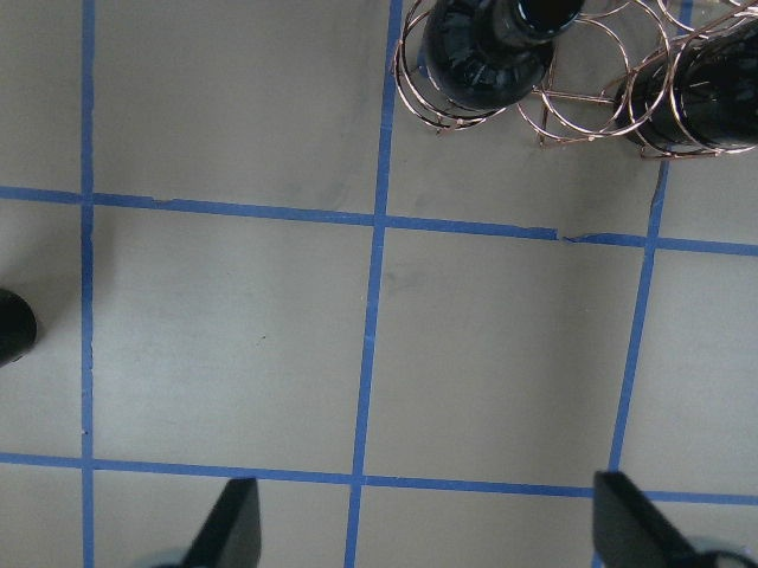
1. I'd like to know the vertical offset, gripper frame, from my fingers' line to the bottle at (488, 47).
Options: 16.1 cm up | 16.1 cm down
16.1 cm up
2. what's the forward distance to the bottle at (488, 47) from the fingertips along the gripper's axis
Options: 11.4 cm | 7.2 cm
11.4 cm
3. how far left-right is the bottle at (488, 47) relative to the hand
Options: 3.8 cm to the left | 3.8 cm to the right
3.8 cm to the right
